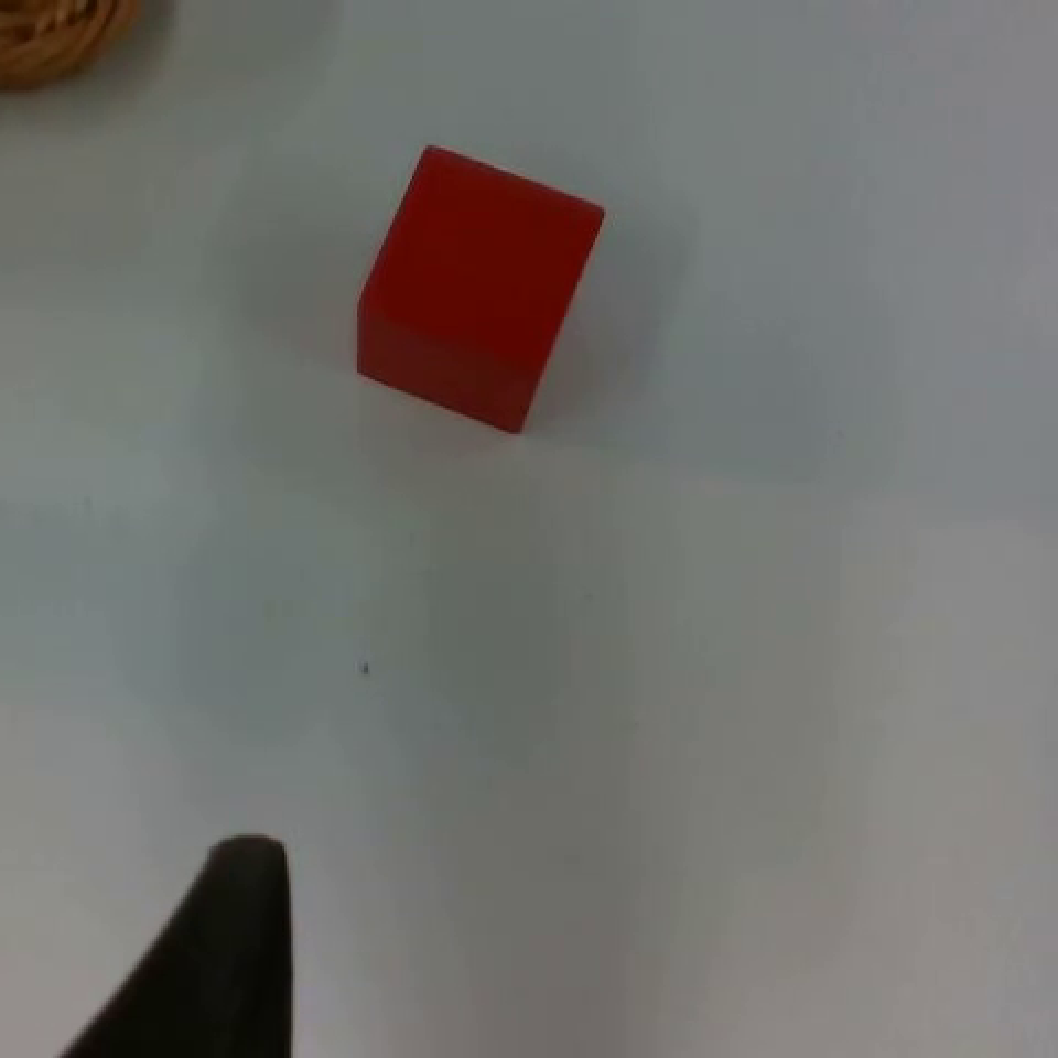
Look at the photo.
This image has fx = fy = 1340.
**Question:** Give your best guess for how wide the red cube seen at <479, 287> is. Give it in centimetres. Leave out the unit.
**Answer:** 4.8

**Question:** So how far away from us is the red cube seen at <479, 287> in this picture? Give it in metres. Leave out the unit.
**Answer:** 0.331

